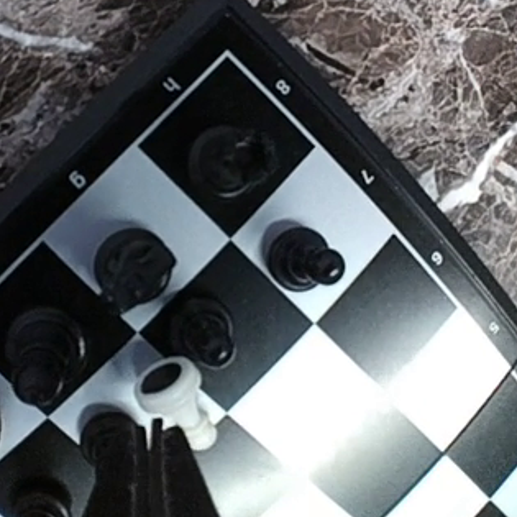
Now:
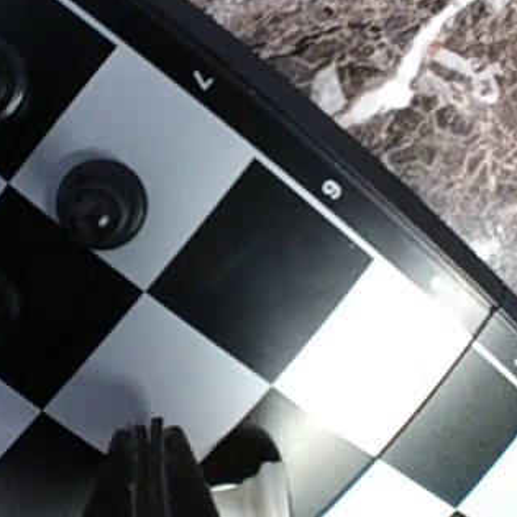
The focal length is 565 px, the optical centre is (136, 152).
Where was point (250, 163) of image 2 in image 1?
[390, 237]
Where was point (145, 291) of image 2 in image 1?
[314, 323]
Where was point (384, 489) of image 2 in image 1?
[445, 480]
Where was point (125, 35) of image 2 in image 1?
[321, 139]
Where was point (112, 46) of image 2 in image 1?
[311, 146]
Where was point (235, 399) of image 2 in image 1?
[362, 405]
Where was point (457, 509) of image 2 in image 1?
[490, 499]
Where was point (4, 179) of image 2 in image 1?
[227, 236]
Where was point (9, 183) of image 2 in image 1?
[230, 239]
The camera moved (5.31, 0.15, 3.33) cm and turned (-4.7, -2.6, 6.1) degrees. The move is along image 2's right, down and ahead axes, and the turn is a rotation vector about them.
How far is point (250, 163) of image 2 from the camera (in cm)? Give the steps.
In image 1: (390, 237)
Lens distortion: too large to triangulate
Depth ≈ 10.0 cm
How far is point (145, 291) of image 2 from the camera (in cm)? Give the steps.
In image 1: (314, 323)
Lens distortion: too large to triangulate
Depth ≈ 10.0 cm
